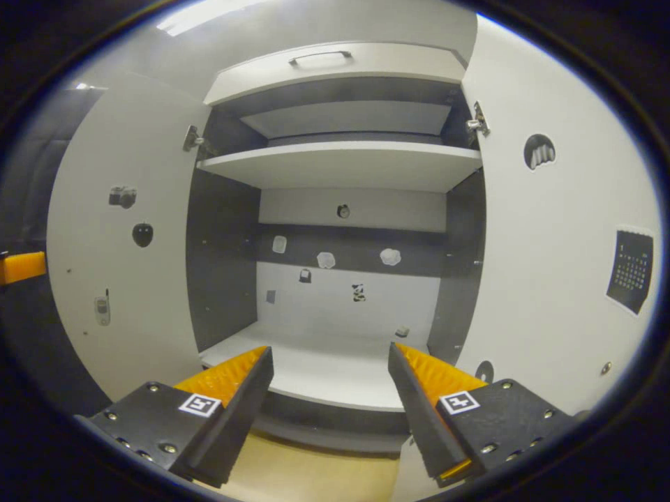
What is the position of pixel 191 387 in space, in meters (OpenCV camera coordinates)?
(-0.070, 0.076, 0.073)

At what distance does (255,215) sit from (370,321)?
0.369 meters

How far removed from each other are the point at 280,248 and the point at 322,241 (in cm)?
10.0

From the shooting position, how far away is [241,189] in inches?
17.07

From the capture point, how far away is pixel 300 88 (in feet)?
0.912

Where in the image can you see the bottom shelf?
(329, 366)

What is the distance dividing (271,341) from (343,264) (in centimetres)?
23.0

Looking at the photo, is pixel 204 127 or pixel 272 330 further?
pixel 272 330

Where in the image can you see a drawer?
(335,66)

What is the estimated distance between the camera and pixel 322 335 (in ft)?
1.473

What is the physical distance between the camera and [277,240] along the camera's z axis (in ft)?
1.576

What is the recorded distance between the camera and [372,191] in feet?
1.401

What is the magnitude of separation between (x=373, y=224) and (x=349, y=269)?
0.362ft

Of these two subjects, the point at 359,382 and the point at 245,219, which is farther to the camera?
the point at 245,219

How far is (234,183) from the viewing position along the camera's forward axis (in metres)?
0.412

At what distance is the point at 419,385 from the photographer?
0.277ft

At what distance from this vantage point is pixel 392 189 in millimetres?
416

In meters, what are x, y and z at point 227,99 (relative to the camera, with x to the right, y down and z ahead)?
(-0.199, -0.328, 0.290)
